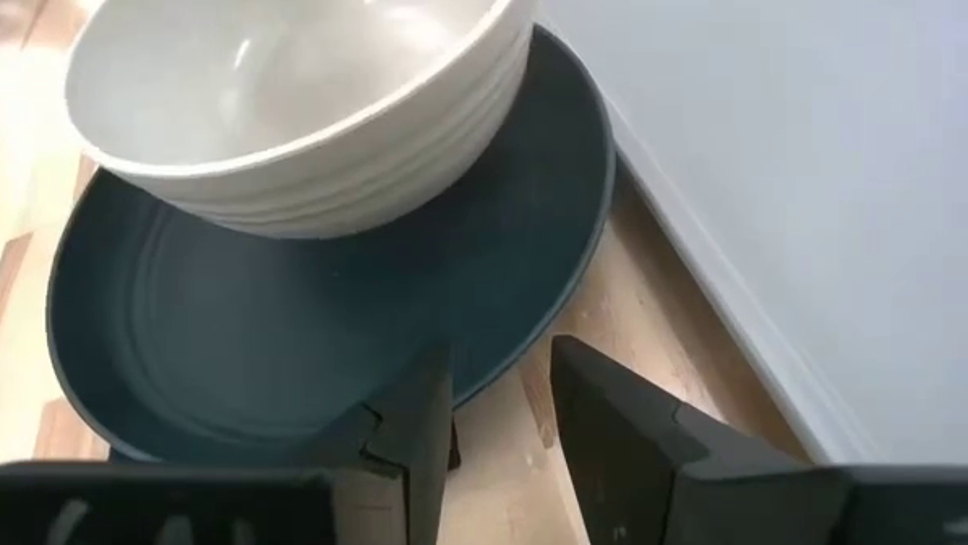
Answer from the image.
forward distance from fingertips along the approach axis to the white bowl at (292, 96) (centimetres) = 11.4
the white bowl at (292, 96) lateral side vs the fingertips = left
EE-frame vertical error the white bowl at (292, 96) (centimetres) = 4.5 up
